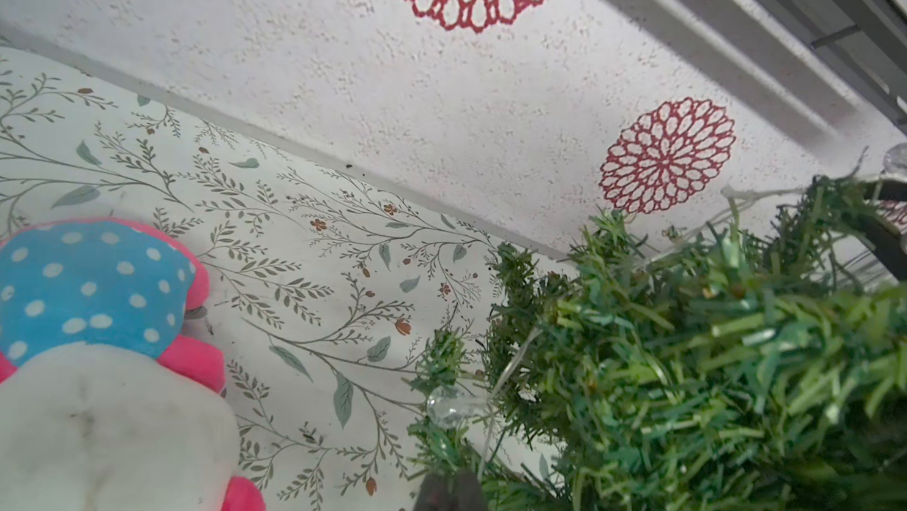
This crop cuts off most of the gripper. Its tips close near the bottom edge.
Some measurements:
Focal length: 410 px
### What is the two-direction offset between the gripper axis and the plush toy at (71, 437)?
left 15.7 cm, down 4.7 cm

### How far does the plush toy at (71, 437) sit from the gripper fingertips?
17.3 cm

